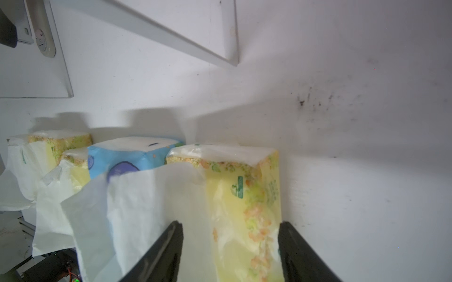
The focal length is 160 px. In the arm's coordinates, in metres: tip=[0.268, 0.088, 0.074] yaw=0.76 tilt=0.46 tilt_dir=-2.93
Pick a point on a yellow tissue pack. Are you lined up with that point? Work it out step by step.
Yellow tissue pack: pixel (240, 170)
Where the gripper would land: (241, 205)
Offset right in the picture ≈ -0.002 m
Offset up in the picture ≈ 0.024 m
Picture right, in the arm's axes = (cos(yaw), sin(yaw)) = (cos(0.76), sin(0.76)) = (0.725, 0.689)
Picture up, in the arm's axes = (-sin(yaw), cos(yaw)) = (-0.689, 0.725)
Move = offset right × picture right + offset up × picture up = -0.002 × (0.725, 0.689) + 0.024 × (-0.689, 0.725) = (-0.018, 0.016) m
New position = tip + move = (0.268, 0.088) + (-0.018, 0.016) = (0.250, 0.104) m
Length of the move = √((-0.018)² + 0.016²) = 0.024 m
Lined up (within 0.02 m)? 0.024 ≥ 0.02, so no
